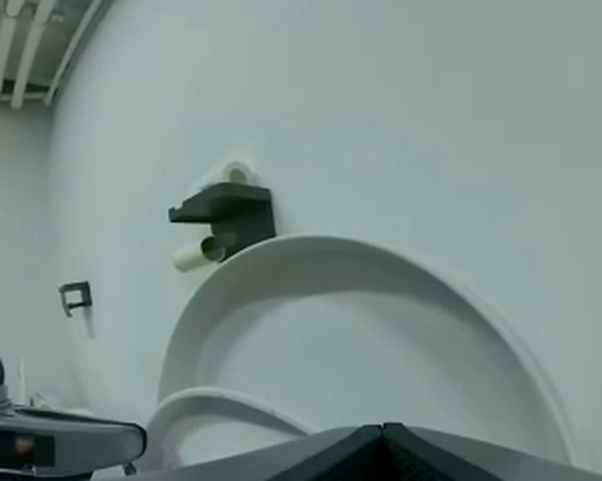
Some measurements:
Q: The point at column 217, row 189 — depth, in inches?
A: 17.6 inches.
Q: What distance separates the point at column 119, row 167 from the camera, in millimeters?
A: 955 millimeters.
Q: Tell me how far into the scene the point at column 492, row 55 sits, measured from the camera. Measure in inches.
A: 11.2 inches.
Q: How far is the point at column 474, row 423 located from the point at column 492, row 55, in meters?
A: 0.382 meters.
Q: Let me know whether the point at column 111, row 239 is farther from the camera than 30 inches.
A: Yep.
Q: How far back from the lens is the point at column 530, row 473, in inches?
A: 1.9 inches.
